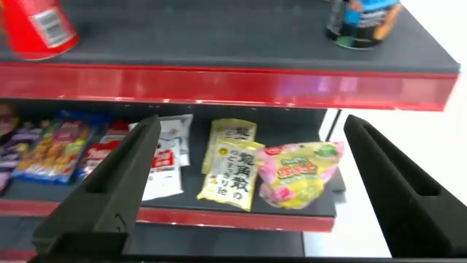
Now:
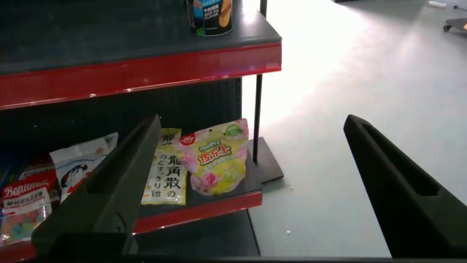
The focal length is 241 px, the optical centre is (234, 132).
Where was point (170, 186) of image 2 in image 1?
[237, 187]
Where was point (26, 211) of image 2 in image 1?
hidden
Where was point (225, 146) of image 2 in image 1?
[311, 164]
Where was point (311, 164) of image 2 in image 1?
hidden
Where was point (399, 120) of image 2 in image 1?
out of view
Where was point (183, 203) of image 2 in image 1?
[247, 209]
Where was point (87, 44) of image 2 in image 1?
[202, 36]
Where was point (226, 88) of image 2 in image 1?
hidden
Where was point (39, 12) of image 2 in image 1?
out of view
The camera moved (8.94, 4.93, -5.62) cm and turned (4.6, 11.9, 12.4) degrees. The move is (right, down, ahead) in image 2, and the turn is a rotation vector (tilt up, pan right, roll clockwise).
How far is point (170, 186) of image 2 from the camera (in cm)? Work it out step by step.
Same point in image 1: (237, 187)
Lens distortion: small
With the camera's turn undone = (237, 187) rotated by (-4.6, -11.9, -12.4) degrees = (201, 212)
Shift in x = 201 - 170 = 31 px
Pixels from centre = 201 - 234 = -33 px
Depth = (focal length * move right - pixels from centre * move ahead) / shift = (241 * 8.94 - (-33) * (-5.62)) / 31 = (2154.54 - 185.46) / 31 = 1969.08 / 31 = 63.5 cm
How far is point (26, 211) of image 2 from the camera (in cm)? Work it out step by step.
Same point in image 1: hidden, so can't triangulate
Estimated depth: about 58.0 cm
